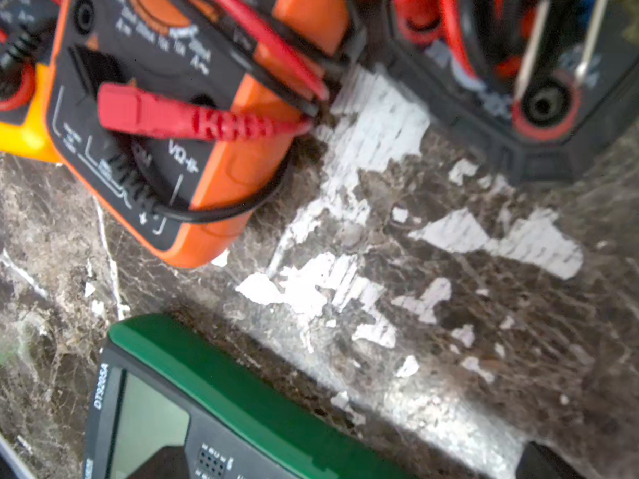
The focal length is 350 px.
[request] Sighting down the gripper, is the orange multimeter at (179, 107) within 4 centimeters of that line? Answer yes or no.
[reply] no
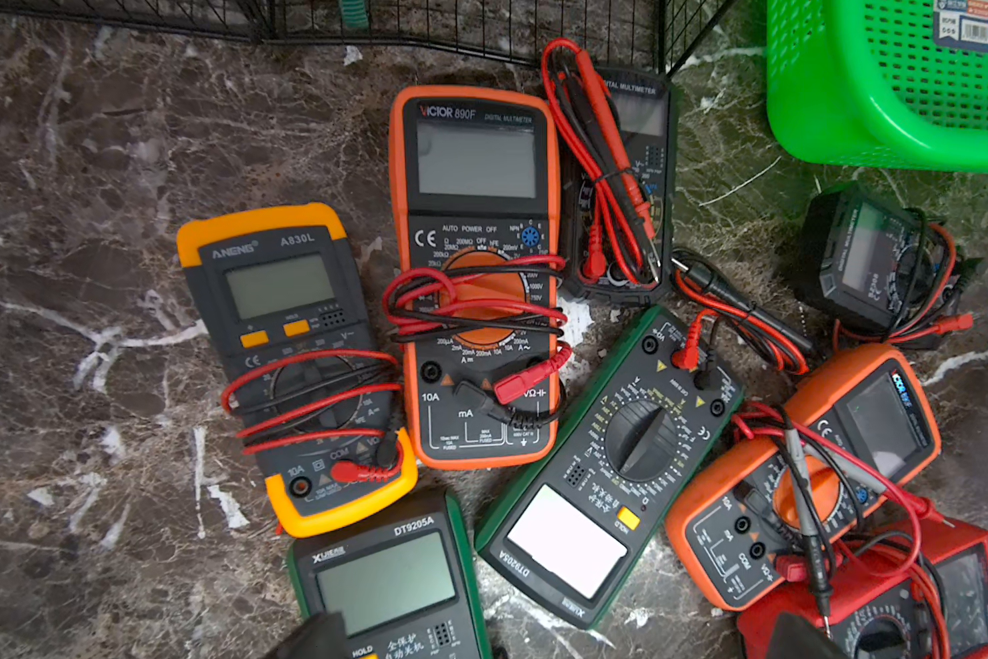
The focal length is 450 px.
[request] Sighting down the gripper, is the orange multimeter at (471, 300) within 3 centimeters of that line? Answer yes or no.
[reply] no
